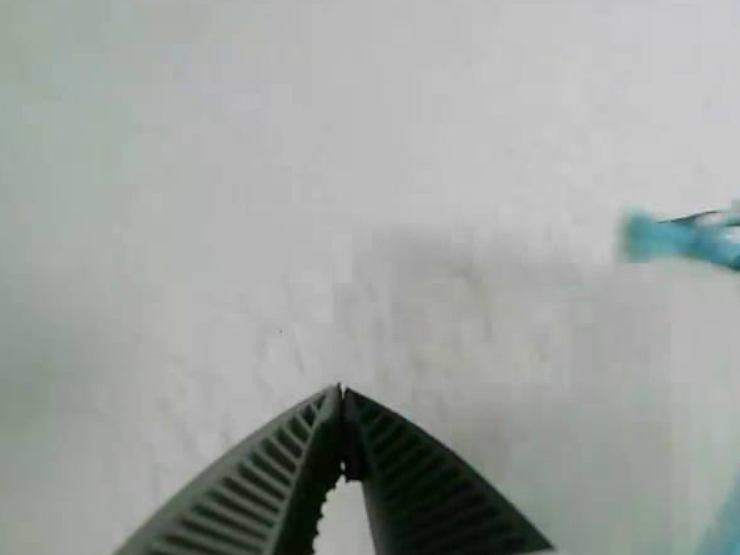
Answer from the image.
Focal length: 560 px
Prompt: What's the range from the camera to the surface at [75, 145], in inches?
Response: Maybe 14.3 inches.

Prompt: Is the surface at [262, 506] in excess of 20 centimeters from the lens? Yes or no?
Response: no

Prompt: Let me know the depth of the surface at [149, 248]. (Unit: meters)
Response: Estimated at 0.344 meters.

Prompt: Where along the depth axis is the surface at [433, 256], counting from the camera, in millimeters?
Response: Estimated at 341 millimeters.

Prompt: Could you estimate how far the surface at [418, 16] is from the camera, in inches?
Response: Maybe 15.1 inches.

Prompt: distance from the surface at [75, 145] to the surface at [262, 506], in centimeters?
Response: 34.2 centimeters or so.

